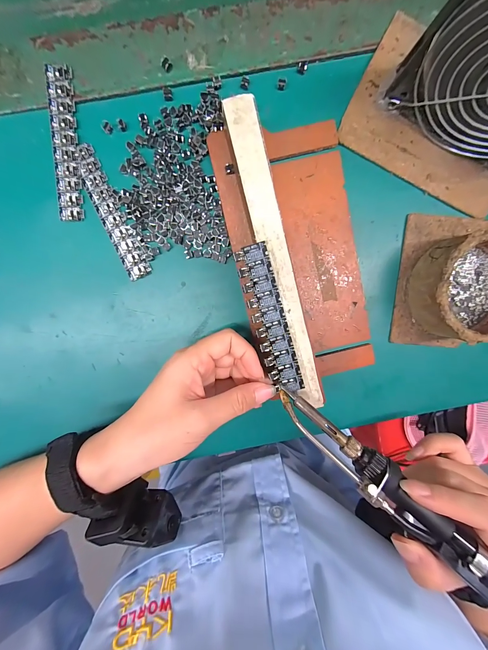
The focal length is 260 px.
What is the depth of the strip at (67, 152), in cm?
19.9
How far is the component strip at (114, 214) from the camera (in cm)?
20.7
